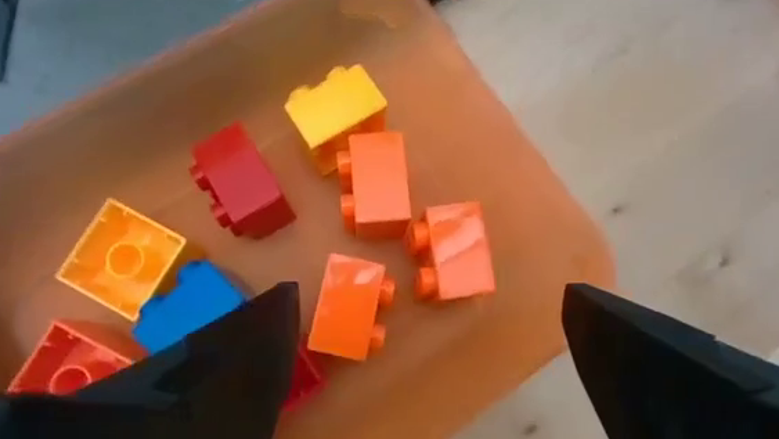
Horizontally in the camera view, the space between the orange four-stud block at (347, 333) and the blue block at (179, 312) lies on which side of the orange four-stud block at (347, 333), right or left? left
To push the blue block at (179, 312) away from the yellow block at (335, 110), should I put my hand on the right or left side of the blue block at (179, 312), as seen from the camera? right
